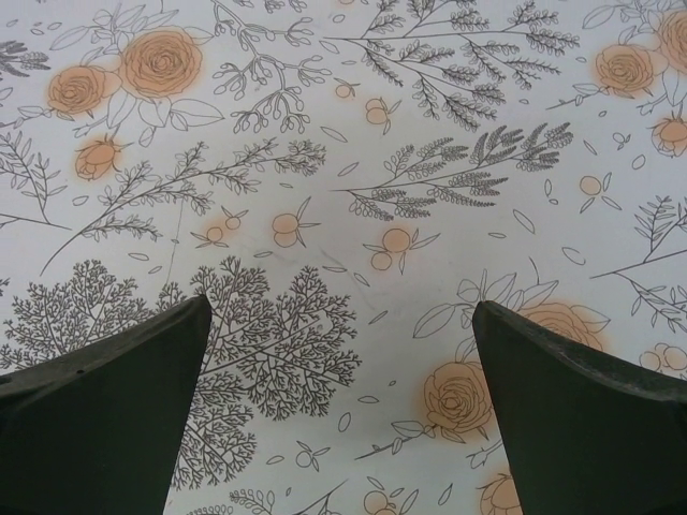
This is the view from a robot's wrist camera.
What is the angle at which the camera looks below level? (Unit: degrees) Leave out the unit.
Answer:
76
